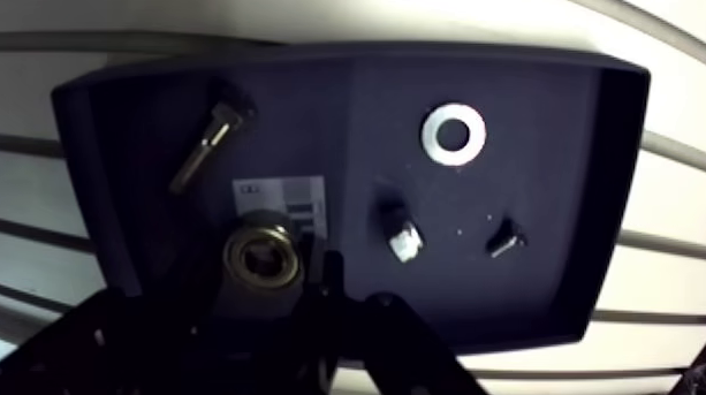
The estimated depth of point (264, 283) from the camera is 175mm.
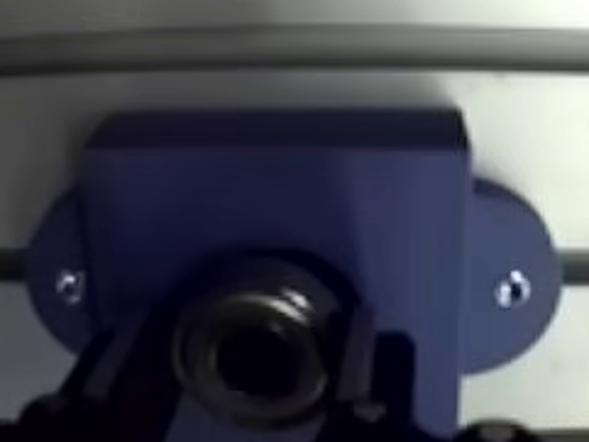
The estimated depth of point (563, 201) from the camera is 197mm.
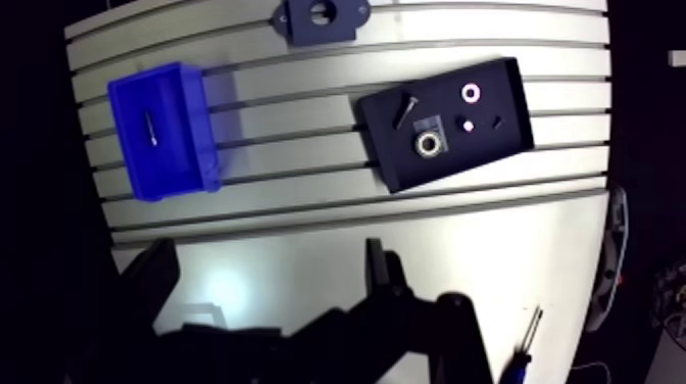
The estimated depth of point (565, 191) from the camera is 528mm.
